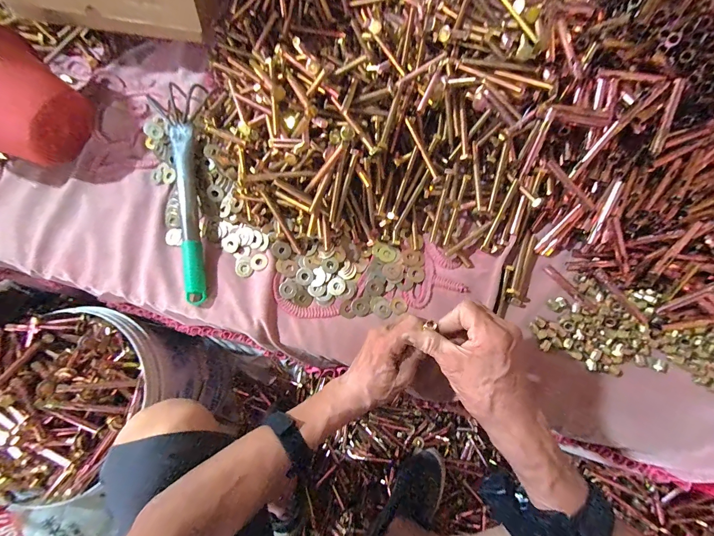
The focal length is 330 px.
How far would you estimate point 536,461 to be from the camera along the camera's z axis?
0.278m

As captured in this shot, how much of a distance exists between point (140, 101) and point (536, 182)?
0.650 m

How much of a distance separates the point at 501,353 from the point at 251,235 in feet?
1.190

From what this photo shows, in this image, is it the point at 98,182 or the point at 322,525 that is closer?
the point at 98,182

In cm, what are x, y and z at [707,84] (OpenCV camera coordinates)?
(42.1, -22.0, 39.5)

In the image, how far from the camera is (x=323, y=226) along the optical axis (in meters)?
0.458

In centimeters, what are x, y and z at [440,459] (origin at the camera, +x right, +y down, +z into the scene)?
(18.9, 43.3, 74.4)

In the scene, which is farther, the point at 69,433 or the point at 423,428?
the point at 423,428

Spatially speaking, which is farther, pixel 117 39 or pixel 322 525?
pixel 322 525

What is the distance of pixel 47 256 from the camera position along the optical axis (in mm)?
493

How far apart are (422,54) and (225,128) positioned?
0.320 metres

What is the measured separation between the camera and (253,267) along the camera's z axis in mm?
474

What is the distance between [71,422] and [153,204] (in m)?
0.361

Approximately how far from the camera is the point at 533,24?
1.486 ft

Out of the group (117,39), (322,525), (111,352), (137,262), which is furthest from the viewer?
(322,525)

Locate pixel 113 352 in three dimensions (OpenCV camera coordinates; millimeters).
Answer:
(-407, 142, 550)

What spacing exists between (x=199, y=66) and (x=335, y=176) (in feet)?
1.283

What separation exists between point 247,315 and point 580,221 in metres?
0.481

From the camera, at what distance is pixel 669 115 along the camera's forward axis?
1.347 feet

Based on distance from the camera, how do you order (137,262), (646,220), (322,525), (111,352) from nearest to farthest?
(646,220), (137,262), (111,352), (322,525)

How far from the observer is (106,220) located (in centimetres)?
49.7

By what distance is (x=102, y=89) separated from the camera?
55.7 cm

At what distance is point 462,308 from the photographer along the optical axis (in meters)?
0.329
